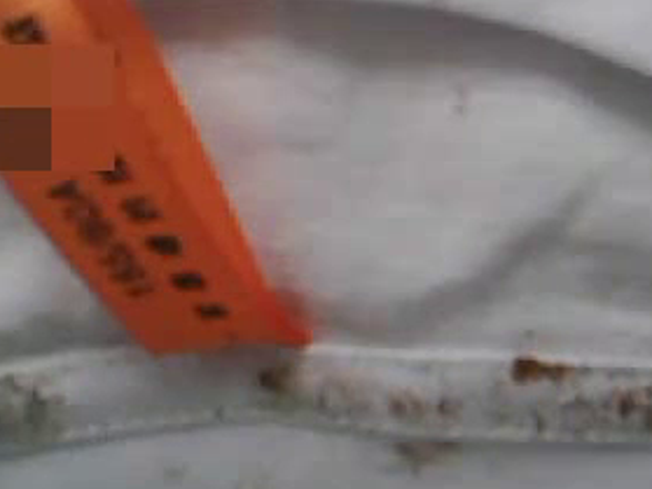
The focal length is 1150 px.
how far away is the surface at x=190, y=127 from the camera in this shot 4 inches
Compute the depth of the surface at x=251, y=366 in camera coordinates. 5 inches
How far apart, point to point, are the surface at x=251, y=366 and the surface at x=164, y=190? 1 inch
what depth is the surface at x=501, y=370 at 5 inches
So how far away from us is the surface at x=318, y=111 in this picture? 4 inches
